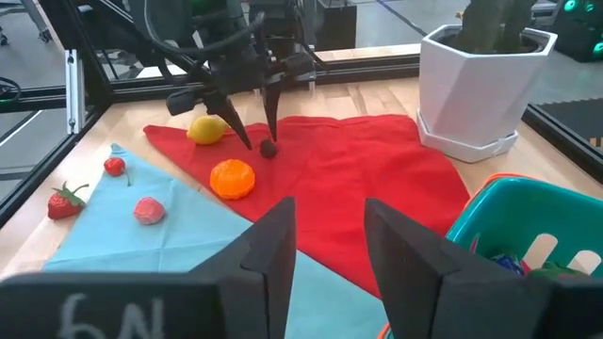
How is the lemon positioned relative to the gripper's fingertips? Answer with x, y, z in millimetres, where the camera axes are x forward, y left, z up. (339, 145, 77)
